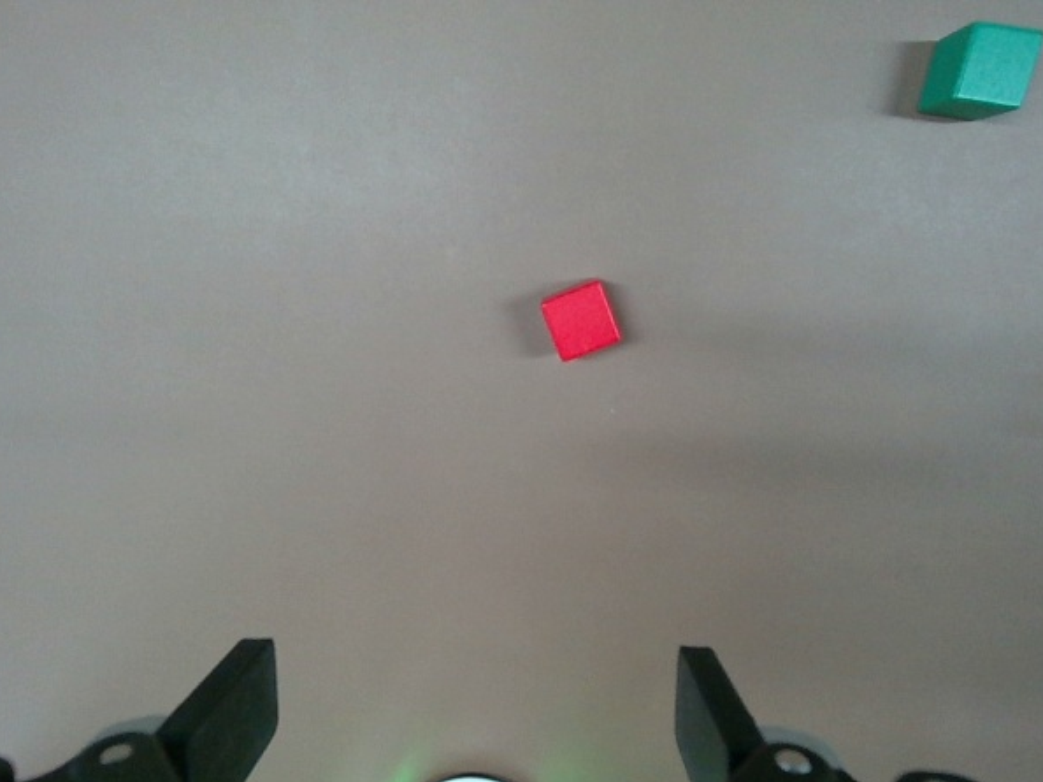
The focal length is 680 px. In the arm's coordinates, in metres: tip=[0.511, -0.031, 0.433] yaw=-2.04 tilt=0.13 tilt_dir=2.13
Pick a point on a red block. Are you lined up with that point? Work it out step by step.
Red block: pixel (582, 325)
Where the gripper would land: (542, 399)
Gap right in the image ≈ 0.034 m
Gap up in the image ≈ 0.066 m
Image right, in the arm's axes = (cos(yaw), sin(yaw)) = (cos(-2.04), sin(-2.04)) = (-0.452, -0.892)
Image up, in the arm's axes = (-sin(yaw), cos(yaw)) = (0.892, -0.452)
Move = gap right × image right + gap up × image up = 0.034 × (-0.452, -0.892) + 0.066 × (0.892, -0.452) = (0.044, -0.060) m
Target = tip + move = (0.511, -0.031) + (0.044, -0.060) = (0.555, -0.091) m
Distance to move = √(0.044² + (-0.060)²) = 0.074 m
Lined up (within 0.02 m)? 0.074 ≥ 0.02, so no
